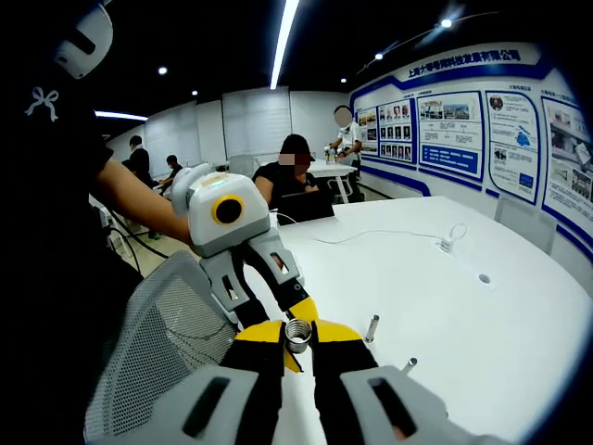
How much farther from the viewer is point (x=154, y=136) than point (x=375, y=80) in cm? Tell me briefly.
Estimated 77.6 cm.
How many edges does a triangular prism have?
A triangular prism has nine edges.
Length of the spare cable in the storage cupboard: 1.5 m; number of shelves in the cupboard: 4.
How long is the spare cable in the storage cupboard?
The spare cable is 1.5 m long.
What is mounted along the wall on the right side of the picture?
Blue and white information posters
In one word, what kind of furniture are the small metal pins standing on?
Table
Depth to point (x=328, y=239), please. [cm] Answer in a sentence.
Its depth is about 60.9 cm.
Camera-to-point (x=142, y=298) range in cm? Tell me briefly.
Somewhere near 19.0 cm.
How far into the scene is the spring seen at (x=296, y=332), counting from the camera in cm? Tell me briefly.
Roughly 11.3 cm from the viewpoint.
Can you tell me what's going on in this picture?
Two grippers with yellow tips meet around a small ringed metal part at a workspace, with people and wall displays in the background.
